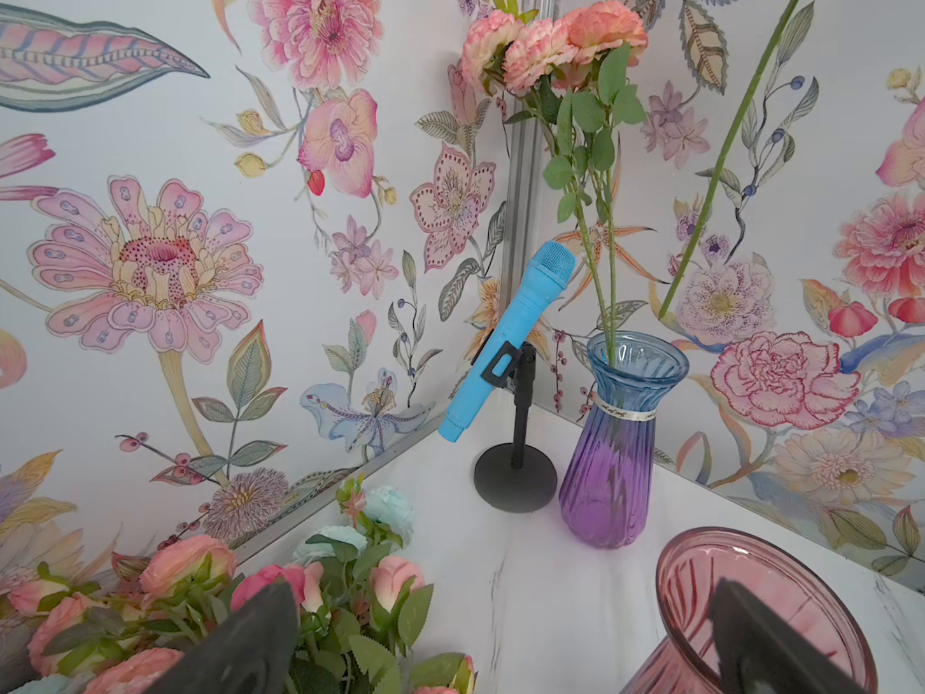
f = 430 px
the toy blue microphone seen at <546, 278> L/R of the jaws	right
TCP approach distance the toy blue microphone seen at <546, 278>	14.4 inches
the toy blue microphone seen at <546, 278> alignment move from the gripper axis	1.7 inches to the right, 1.4 inches down
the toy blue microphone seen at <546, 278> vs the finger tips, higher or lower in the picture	higher
